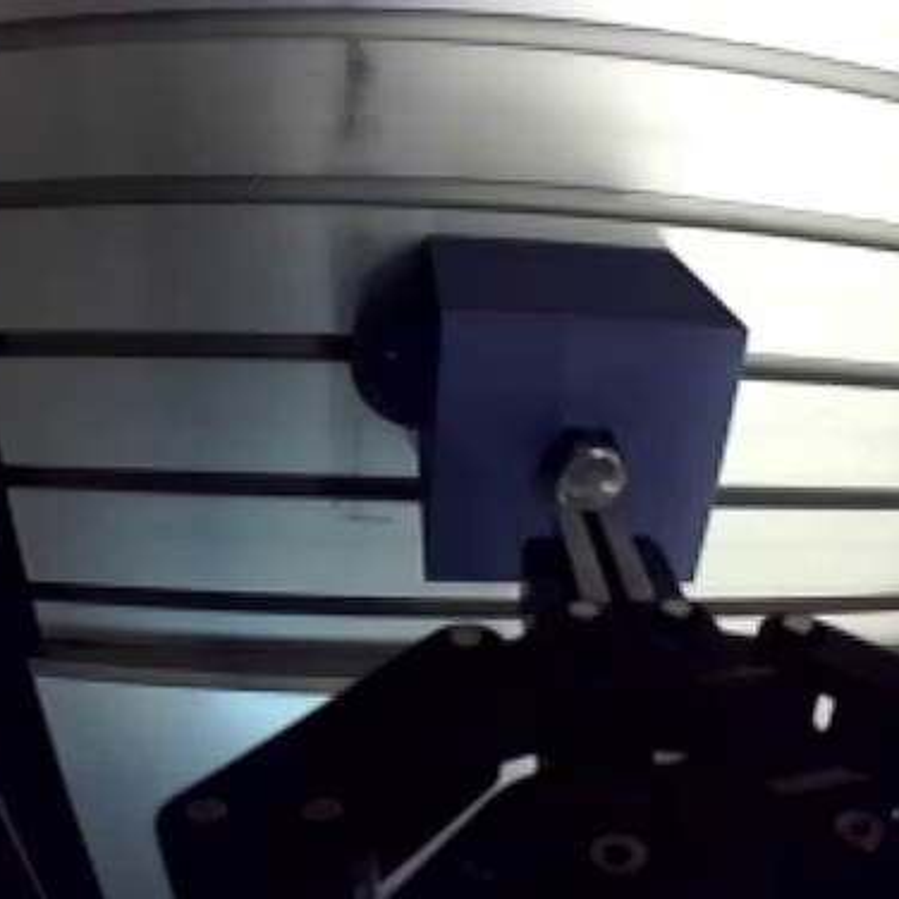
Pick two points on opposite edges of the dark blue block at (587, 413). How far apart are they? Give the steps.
Real size ≈ 7.4 cm
Edge pixels: (432, 408), (729, 419)
Apparent size = √((729 − 432)² + (419 − 408)²) = 297 px
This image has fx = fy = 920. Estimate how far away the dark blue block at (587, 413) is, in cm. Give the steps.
Distance from the camera = focal length × real size / apparent size = 920 × 7.4 / 297 = 22.9 cm
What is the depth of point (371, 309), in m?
0.277
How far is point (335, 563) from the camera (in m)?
0.324
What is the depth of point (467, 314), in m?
0.209
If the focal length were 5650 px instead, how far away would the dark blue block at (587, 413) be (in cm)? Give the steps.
Distance from the camera = focal length × real size / apparent size = 5650 × 7.4 / 297 = 140.8 cm
